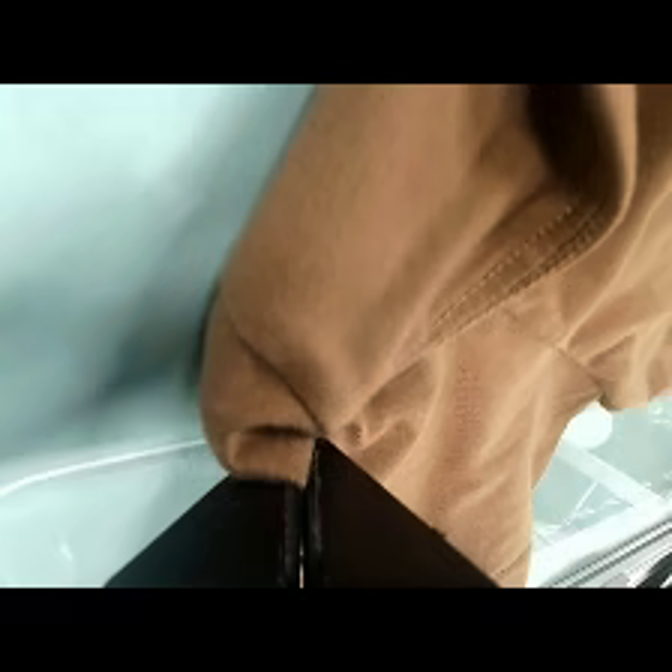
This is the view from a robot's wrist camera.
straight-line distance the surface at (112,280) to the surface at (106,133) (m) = 0.03
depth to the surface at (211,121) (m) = 0.12
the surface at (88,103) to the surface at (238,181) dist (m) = 0.03
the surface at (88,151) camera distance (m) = 0.11
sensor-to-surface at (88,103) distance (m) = 0.10
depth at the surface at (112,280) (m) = 0.12
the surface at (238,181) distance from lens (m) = 0.13
